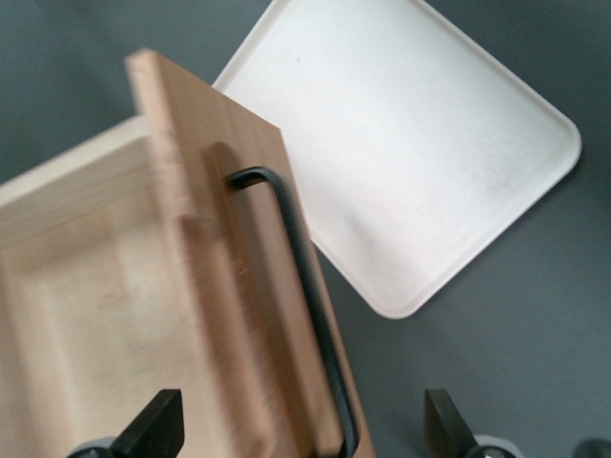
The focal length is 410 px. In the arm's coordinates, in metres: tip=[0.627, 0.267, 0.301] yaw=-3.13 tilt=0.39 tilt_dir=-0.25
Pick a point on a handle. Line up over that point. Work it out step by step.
Handle: at (315, 318)
Spot straight below the gripper: (425, 293)
Gap right in the picture ≈ -0.016 m
Gap up in the picture ≈ 0.019 m (as if seen from straight overhead; perspective puts the point's pixel below the landing spot)
Picture right, in the arm's axes = (cos(yaw), sin(yaw)) = (cos(-3.13), sin(-3.13)) = (-1.000, -0.012)
Picture up, in the arm's axes = (-sin(yaw), cos(yaw)) = (0.012, -1.000)
Move = gap right × picture right + gap up × picture up = -0.016 × (-1.000, -0.012) + 0.019 × (0.012, -1.000) = (0.016, -0.019) m
New position = tip + move = (0.627, 0.267) + (0.016, -0.019) = (0.643, 0.248) m
Distance to move = √(0.016² + (-0.019)²) = 0.025 m
Lined up before moving (within 0.02 m)? 0.025 ≥ 0.02, so no
